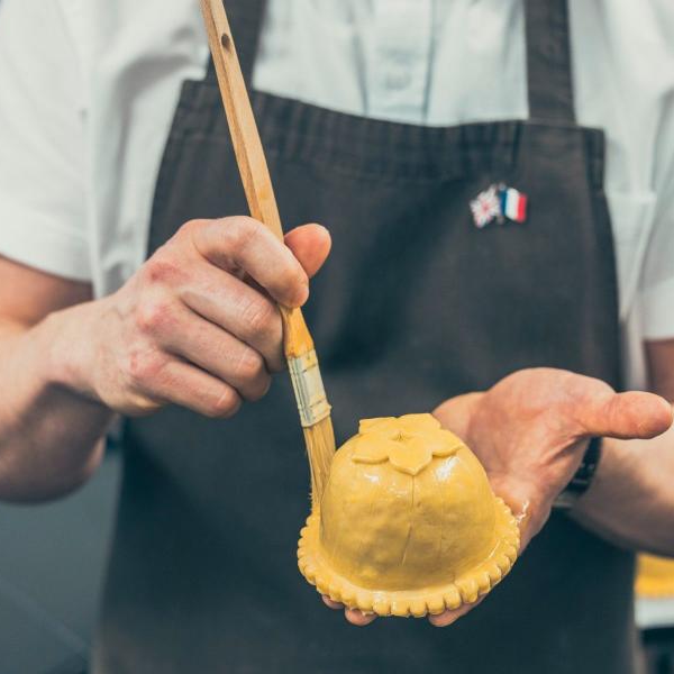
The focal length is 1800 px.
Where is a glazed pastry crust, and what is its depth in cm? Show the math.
Location: (415, 597)
Opposite edges: (309, 581), (509, 570)
Apparent span = √((509 − 309)² + (581 − 570)²) = 200 px
True span ≈ 10.0 cm
Distance from the camera = focal length × true span ÷ apparent span = 1800 × 10.0 ÷ 200 = 90.0 cm
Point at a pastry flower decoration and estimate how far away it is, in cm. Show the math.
Location: (404, 442)
Opposite edges: (356, 443), (462, 442)
Apparent span = √((462 − 356)² + (443 − 442)²) = 106 px
True span ≈ 5.3 cm
Distance from the camera = focal length × true span ÷ apparent span = 1800 × 5.3 ÷ 106 = 90.0 cm
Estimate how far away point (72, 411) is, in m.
1.029
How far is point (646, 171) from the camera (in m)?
1.107
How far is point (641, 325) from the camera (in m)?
1.150
